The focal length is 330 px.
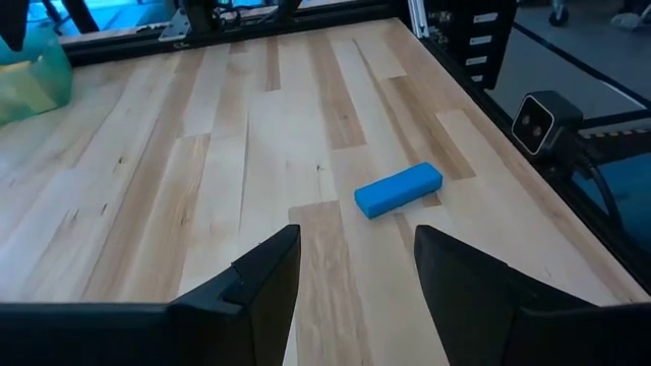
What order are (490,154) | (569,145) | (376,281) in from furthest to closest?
(490,154) > (569,145) > (376,281)

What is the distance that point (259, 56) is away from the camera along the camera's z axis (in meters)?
0.55

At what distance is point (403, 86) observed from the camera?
433 millimetres

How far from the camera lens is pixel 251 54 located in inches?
21.98

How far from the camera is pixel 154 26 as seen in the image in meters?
0.66

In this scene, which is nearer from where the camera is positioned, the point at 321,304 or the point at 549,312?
the point at 549,312

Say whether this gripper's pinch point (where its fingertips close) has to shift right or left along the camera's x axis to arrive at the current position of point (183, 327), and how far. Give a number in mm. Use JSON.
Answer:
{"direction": "left", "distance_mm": 27}

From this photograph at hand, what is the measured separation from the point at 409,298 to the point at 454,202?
100 mm

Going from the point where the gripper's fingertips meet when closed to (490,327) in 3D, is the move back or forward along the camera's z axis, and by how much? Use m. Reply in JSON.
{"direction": "back", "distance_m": 0.045}

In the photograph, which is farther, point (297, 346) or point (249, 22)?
point (249, 22)

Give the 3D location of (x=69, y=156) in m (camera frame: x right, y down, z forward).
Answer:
(-0.311, -0.036, 0.391)

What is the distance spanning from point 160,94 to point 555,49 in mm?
2818

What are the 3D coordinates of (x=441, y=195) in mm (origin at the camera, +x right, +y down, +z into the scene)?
(100, 9, 290)

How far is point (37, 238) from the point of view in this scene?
0.30m

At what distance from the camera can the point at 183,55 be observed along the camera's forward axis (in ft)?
1.92

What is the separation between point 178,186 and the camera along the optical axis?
33.4 centimetres

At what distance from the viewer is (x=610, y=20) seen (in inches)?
104.86

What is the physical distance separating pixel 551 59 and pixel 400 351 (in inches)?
110.17

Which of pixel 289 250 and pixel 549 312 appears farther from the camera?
pixel 289 250

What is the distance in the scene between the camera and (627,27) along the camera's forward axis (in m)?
2.52

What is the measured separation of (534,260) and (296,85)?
356mm

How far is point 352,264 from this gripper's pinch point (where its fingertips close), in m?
0.15

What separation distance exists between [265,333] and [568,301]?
0.196ft

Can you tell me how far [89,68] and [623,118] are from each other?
7.213ft

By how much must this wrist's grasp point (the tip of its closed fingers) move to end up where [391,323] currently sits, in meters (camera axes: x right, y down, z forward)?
(0.031, 0.071, 0.105)

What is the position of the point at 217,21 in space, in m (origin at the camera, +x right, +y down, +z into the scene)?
(-0.207, -0.306, 0.609)

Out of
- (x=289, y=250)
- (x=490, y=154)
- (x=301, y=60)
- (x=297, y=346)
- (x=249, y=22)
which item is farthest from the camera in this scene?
(x=249, y=22)
